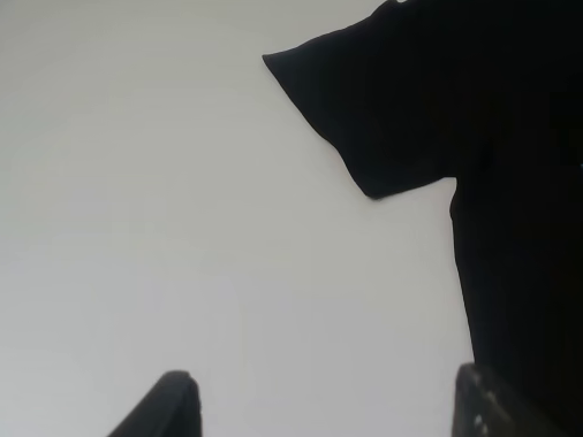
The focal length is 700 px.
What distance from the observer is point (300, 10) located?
23.86 inches

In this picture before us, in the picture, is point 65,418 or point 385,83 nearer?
point 65,418

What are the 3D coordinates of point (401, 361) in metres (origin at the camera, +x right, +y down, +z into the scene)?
(0.061, 0.079, 0.389)

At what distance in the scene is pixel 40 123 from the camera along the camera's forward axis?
519 mm

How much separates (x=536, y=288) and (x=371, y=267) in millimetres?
96

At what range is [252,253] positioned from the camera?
43.8 cm

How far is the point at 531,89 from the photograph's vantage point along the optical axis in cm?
52.4

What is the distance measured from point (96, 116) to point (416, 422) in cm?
31.9

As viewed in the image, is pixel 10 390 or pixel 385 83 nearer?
pixel 10 390

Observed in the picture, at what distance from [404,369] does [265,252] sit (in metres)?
0.11

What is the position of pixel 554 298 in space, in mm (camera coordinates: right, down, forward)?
(150, 46, 404)

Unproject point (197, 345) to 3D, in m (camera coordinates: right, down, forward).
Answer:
(-0.053, 0.072, 0.398)

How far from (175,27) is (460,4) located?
241 millimetres

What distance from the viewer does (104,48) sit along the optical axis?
0.57 metres

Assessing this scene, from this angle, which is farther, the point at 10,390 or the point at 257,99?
the point at 257,99

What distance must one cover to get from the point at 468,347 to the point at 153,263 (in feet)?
0.64

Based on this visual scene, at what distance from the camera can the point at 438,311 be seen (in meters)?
0.41

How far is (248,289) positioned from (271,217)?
57 millimetres

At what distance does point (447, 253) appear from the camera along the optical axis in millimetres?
436

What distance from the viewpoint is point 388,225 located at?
450 millimetres

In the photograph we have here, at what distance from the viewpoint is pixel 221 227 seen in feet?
1.49
